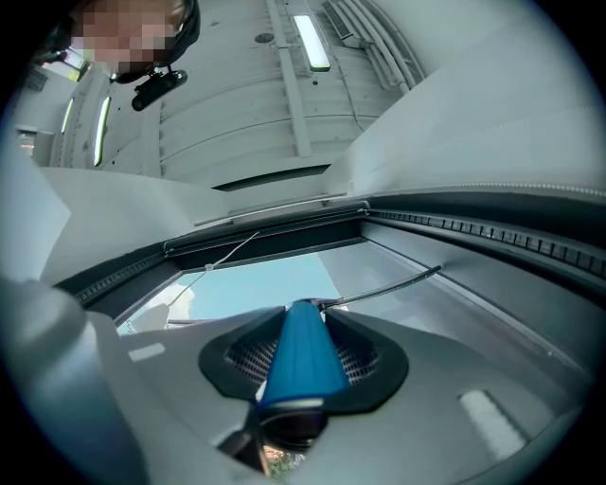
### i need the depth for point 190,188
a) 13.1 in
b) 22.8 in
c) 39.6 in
b) 22.8 in

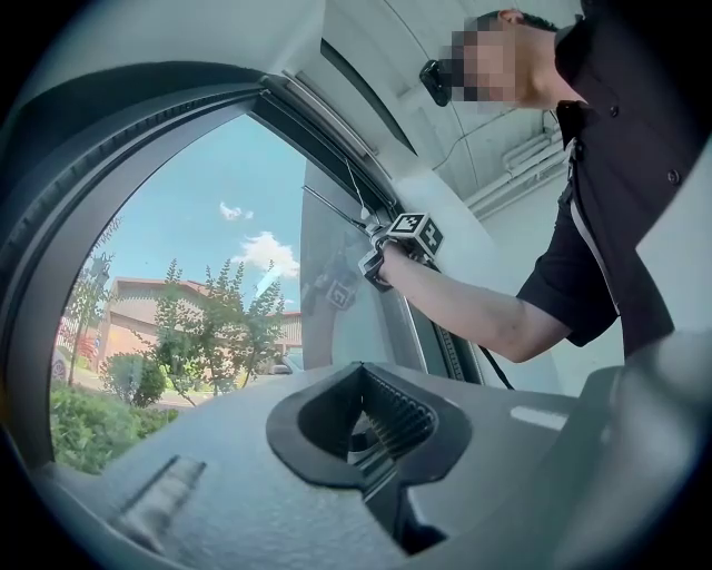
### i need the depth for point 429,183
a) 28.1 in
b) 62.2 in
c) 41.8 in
a) 28.1 in

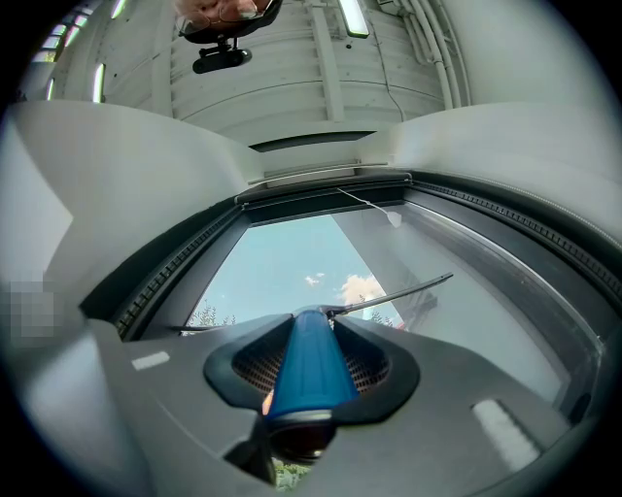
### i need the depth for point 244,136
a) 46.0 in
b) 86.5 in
a) 46.0 in

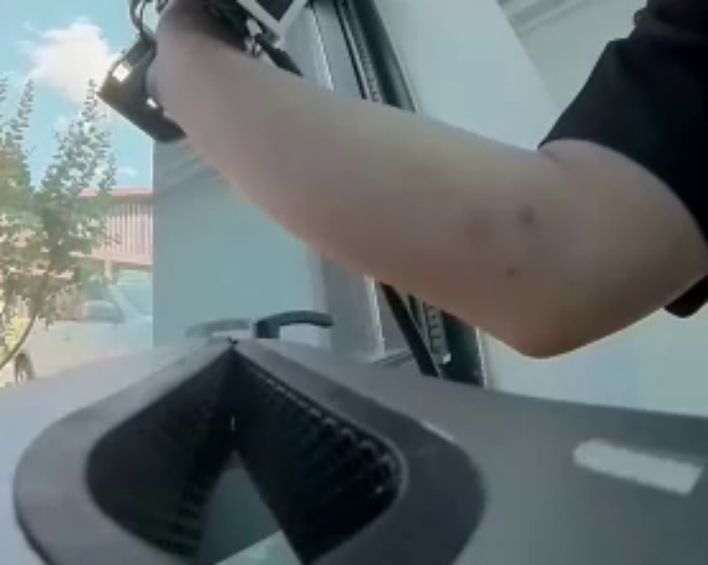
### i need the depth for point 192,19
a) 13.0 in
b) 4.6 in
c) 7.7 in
c) 7.7 in

